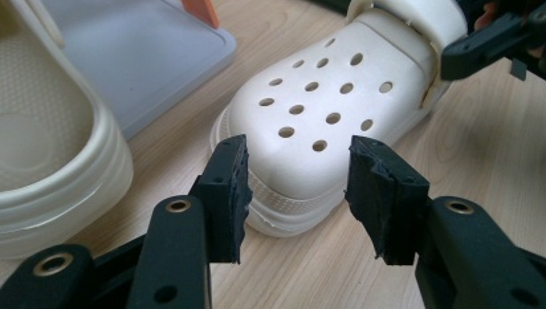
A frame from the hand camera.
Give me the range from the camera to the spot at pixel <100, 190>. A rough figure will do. Around 13 cm.
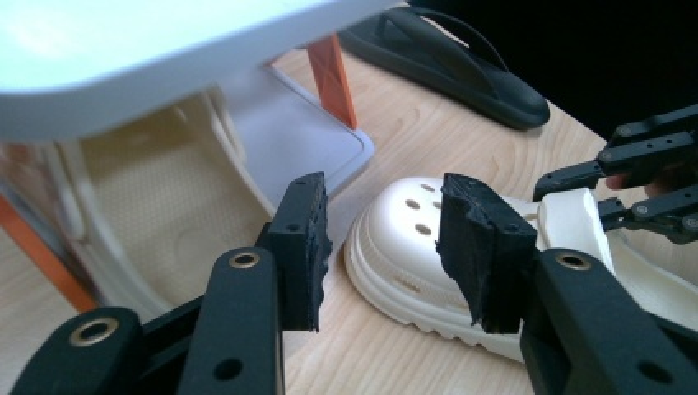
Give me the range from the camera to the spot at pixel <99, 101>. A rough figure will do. Around 7 cm.
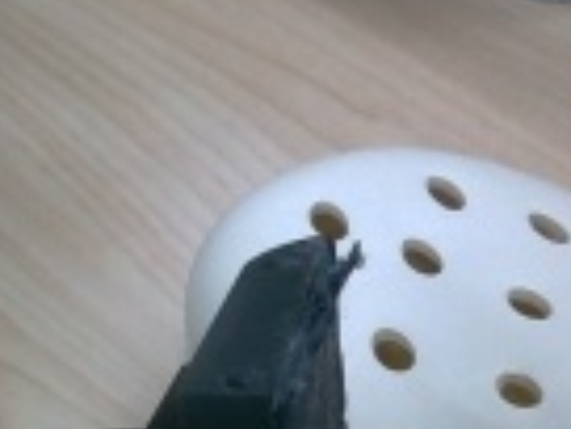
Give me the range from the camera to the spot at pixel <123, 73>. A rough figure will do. Around 31 cm.
